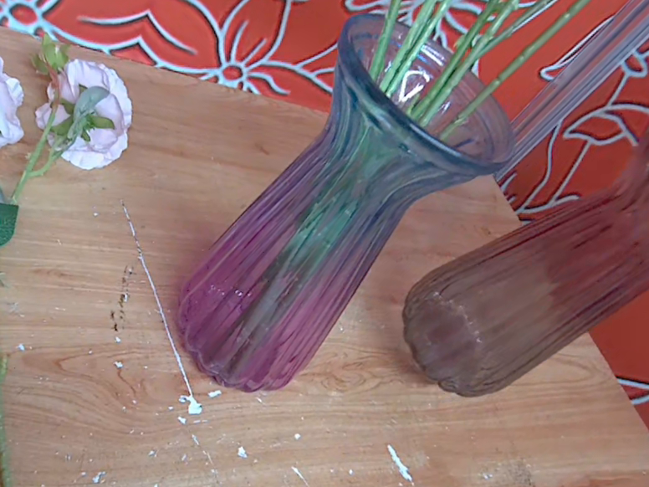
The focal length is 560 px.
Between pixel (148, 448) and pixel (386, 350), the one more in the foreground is pixel (148, 448).
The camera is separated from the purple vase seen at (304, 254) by three hundred thirty-three millimetres.
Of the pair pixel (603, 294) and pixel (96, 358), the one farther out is pixel (603, 294).
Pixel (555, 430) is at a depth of six hundred millimetres.
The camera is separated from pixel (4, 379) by three hundred one millimetres.
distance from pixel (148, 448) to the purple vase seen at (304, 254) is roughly one hundred fifty millimetres
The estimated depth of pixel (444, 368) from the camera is four hundred ninety-three millimetres.
